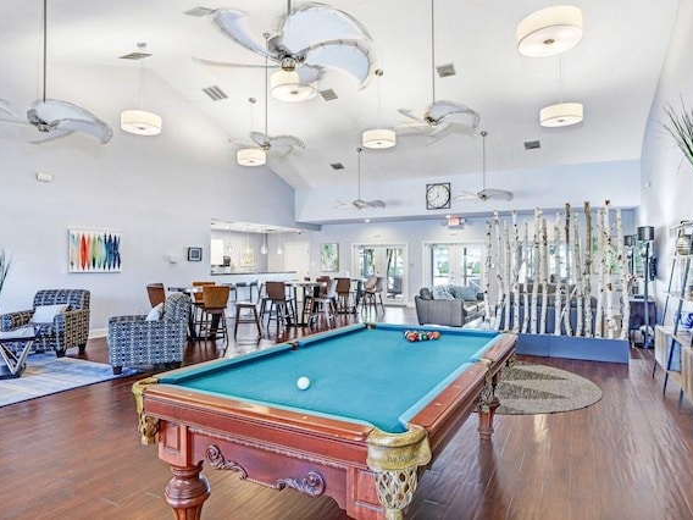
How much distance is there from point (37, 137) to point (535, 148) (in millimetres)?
9366

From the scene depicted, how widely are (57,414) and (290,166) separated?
913 cm

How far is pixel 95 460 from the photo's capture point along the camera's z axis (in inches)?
119

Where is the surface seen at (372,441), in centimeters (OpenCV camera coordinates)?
(8, 52, 128)

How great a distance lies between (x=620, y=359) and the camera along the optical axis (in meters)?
5.92

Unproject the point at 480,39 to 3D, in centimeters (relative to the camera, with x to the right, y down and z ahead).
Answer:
(199, -328, 661)

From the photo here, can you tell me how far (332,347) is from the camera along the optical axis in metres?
2.89

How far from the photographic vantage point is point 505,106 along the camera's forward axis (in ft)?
27.1

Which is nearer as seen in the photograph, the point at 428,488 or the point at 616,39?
the point at 428,488

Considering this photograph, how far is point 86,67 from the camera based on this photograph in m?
7.60

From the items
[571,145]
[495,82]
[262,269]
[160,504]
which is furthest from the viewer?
[262,269]

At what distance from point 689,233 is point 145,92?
29.3ft

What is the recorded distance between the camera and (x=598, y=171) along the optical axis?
9727mm

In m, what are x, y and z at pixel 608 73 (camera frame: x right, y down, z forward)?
(4.23, -3.01, 7.15)

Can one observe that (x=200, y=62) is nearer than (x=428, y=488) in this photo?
No

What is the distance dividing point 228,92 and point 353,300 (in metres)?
6.71

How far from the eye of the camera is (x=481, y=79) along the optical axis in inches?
299

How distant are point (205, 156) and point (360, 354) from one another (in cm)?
860

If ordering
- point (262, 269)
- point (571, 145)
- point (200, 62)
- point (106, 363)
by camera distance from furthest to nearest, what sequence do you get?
point (262, 269), point (571, 145), point (106, 363), point (200, 62)

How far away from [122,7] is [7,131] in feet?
10.2

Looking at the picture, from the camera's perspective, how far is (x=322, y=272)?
1481 centimetres

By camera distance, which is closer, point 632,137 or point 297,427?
point 297,427

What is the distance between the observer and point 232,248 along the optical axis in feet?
48.6
